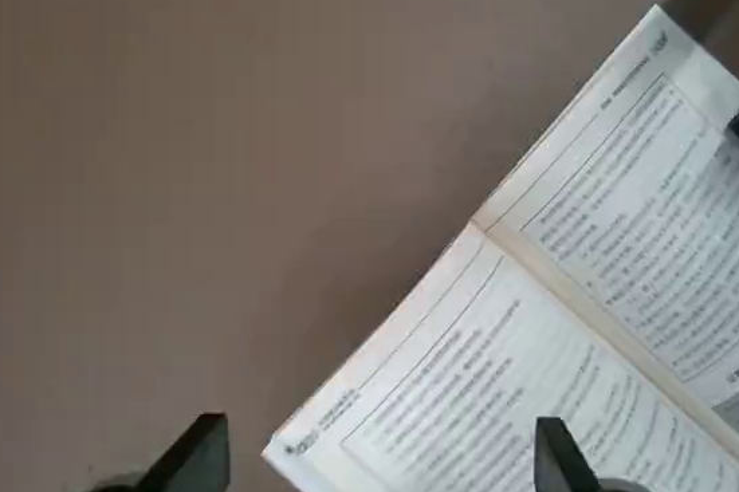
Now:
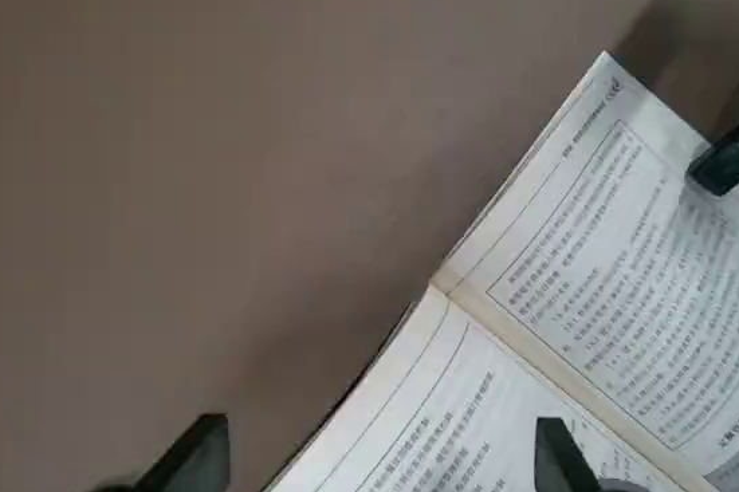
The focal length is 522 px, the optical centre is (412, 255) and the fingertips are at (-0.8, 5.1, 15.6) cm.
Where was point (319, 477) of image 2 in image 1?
[367, 374]
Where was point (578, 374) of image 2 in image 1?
[599, 308]
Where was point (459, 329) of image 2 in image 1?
[492, 261]
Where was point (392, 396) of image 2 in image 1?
[429, 313]
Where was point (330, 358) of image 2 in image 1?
[380, 282]
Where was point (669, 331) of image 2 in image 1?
[689, 275]
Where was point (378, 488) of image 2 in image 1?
[415, 385]
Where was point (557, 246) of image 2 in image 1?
[588, 191]
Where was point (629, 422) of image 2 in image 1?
[644, 354]
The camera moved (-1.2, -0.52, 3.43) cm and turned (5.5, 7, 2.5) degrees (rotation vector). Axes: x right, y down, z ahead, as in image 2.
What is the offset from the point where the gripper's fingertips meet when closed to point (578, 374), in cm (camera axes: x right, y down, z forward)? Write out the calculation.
Same point in image 1: (599, 308)
Lens distortion: small
With the camera's turn undone = (599, 308) rotated by (-5.5, -7, -2.5) degrees = (535, 350)
Parallax in x = 535 - 578 = -43 px
Pixels from centre = 535 - 412 = 123 px
Depth = (focal length * move right - pixels from centre * move ahead) / parallax = (522 * (-1.2) - 123 * 3.43) / (-43) = (-626.4 - 421.89) / (-43) = -1048.29 / (-43) = 24.4 cm
Right of the camera = (x - centre x) * depth / focal length = (578 - 412) * 24.4 / 522 = 7.8 cm
Down from the camera = (y - centre y) * depth / focal length = (374 - 255) * 24.4 / 522 = 5.6 cm
Offset = (right, down, depth) - fingertips = (7.8, 5.6, 24.4) - (-0.8, 5.1, 15.6) = (8.6, 0.5, 8.8) cm
Between the fingers? no
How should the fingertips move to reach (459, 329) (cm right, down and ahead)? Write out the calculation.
Same point in image 1: (492, 261)
Lens distortion: small
With the camera's turn undone = (492, 261) rotated by (-5.5, -7, -2.5) degrees = (429, 309)
Parallax in x = 429 - 459 = -30 px
Pixels from centre = 429 - 412 = 17 px
Depth = (focal length * move right - pixels from centre * move ahead) / parallax = (522 * (-1.2) - 17 * 3.43) / (-30) = (-626.4 - 58.31) / (-30) = -684.71 / (-30) = 22.8 cm
Right of the camera = (x - centre x) * depth / focal length = (459 - 412) * 22.8 / 522 = 2.1 cm
Down from the camera = (y - centre y) * depth / focal length = (329 - 255) * 22.8 / 522 = 3.2 cm
Offset = (right, down, depth) - fingertips = (2.1, 3.2, 22.8) - (-0.8, 5.1, 15.6) = (2.9, -1.9, 7.2) cm
Between the fingers? no
